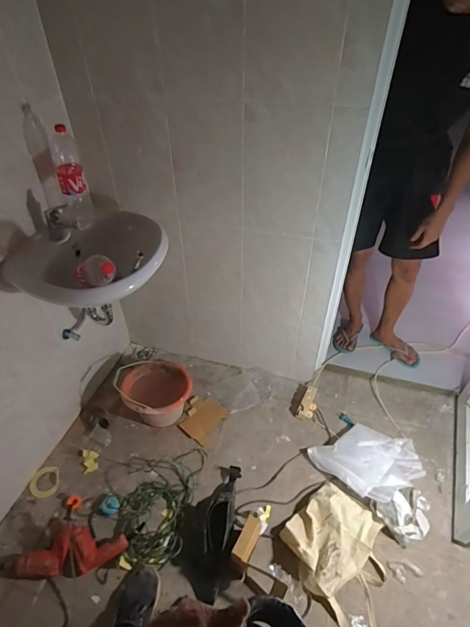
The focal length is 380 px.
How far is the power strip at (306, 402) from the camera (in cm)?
166.6
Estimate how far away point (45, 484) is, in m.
1.486
